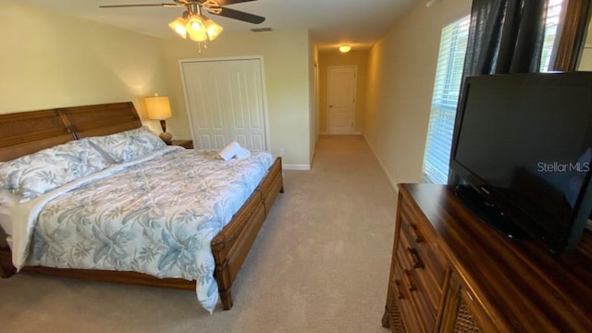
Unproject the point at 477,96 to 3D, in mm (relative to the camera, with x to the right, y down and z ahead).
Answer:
(846, -325, 1171)

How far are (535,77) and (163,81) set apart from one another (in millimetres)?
4978

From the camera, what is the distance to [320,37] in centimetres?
486

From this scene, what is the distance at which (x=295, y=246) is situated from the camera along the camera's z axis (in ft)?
8.11

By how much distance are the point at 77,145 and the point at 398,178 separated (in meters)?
3.89

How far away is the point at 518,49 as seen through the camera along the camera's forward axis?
124 cm

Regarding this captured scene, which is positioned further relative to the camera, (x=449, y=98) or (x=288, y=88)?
(x=288, y=88)

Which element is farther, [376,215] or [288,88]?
[288,88]

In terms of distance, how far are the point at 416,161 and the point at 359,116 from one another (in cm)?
514

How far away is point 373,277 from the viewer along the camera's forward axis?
2055 millimetres

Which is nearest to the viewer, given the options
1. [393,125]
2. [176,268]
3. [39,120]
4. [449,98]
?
[176,268]

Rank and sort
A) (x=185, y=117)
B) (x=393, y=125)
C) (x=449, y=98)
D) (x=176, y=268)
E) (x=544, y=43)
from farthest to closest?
(x=185, y=117) → (x=393, y=125) → (x=449, y=98) → (x=176, y=268) → (x=544, y=43)

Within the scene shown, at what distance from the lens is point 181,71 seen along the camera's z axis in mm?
4520

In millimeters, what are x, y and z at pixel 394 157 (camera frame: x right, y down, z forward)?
(1508, -134, 3852)

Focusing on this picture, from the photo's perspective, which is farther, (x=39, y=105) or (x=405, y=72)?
(x=405, y=72)

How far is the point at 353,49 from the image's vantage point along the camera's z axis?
6867 mm

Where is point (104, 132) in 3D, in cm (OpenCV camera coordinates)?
(-243, -43, 319)

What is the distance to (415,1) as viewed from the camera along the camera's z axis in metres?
2.81

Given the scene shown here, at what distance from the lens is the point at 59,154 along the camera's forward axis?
93.3 inches

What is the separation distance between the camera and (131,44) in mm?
3773

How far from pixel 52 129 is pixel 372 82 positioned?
597 cm

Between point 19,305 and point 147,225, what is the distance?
1.24 m

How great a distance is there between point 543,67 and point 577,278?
1094 millimetres
